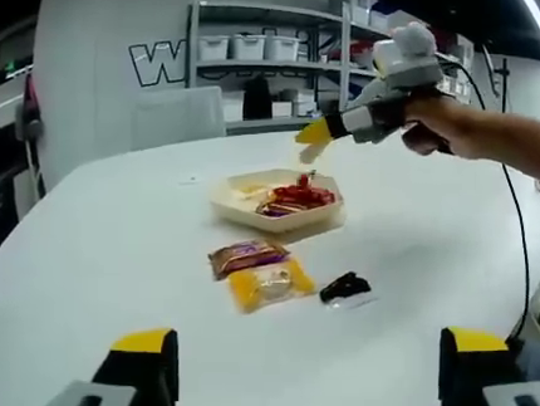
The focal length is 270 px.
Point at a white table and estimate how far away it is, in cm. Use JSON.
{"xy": [88, 253], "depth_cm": 28.3}
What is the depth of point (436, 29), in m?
3.26
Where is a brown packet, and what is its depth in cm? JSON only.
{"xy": [248, 255], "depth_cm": 28.1}
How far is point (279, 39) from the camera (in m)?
2.00
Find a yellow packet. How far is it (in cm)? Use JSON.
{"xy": [271, 285], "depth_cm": 24.3}
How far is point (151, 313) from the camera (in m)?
0.21
